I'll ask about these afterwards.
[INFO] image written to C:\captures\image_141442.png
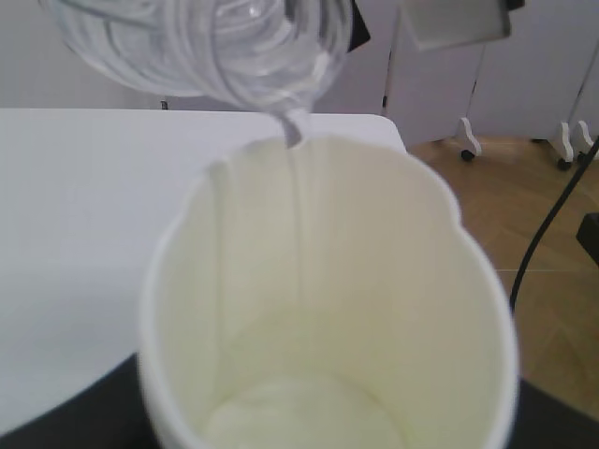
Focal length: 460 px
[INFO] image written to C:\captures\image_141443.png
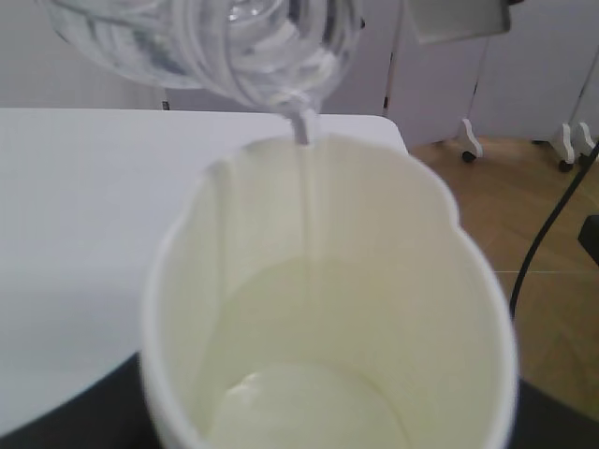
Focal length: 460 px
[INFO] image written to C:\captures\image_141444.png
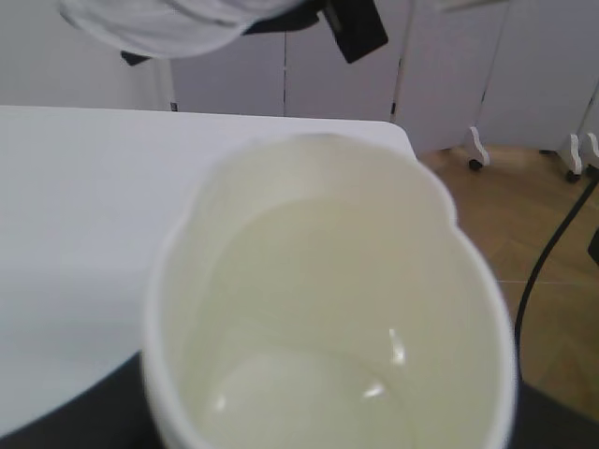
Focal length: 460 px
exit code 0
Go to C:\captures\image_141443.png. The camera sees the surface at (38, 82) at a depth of 87.4 cm.
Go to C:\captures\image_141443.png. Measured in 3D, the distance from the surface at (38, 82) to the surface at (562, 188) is 174.9 cm.
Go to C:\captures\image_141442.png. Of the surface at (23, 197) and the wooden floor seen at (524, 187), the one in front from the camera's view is the surface at (23, 197).
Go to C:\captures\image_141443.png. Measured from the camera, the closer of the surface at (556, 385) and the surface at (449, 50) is the surface at (556, 385).
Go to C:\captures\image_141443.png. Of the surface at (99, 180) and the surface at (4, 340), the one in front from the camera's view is the surface at (4, 340).
